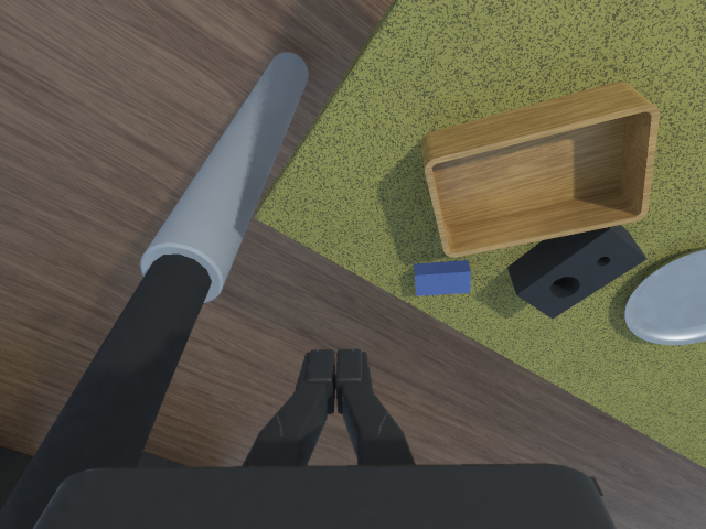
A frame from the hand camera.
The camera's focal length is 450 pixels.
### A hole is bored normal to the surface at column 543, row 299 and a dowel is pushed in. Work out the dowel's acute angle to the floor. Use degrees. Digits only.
90

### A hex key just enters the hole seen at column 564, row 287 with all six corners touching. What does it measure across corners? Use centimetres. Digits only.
2.8

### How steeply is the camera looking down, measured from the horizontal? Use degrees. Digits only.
50

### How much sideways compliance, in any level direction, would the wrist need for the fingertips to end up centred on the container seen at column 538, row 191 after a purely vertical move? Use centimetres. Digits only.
15.5

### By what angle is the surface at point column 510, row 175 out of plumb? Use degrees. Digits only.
90

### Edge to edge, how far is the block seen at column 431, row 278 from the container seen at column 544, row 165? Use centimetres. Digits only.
4.6

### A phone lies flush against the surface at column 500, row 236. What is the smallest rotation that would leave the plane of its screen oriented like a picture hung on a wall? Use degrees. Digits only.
0

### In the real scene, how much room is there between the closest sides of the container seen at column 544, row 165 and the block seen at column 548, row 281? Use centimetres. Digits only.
0.7

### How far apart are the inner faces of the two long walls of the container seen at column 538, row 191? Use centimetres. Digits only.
9.3

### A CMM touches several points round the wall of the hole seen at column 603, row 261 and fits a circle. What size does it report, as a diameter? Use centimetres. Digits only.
1.1

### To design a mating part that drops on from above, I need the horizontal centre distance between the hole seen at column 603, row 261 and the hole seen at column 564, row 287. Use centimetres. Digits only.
4.2

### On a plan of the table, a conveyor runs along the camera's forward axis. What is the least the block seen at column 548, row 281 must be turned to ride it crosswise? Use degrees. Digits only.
54

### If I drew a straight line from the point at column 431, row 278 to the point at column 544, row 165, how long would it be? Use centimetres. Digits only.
15.3

